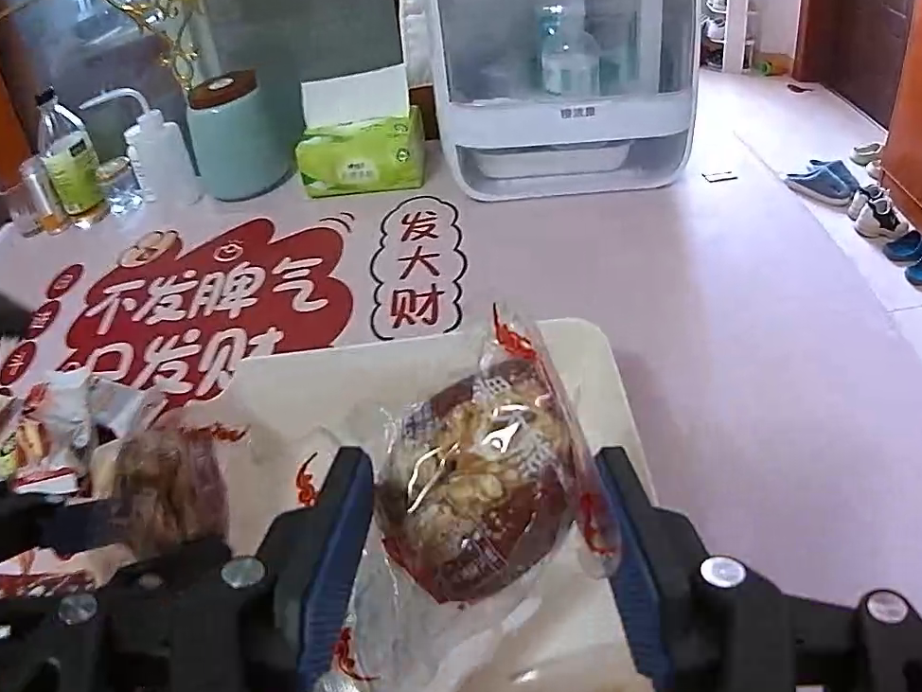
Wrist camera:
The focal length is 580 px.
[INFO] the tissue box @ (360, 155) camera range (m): 0.588
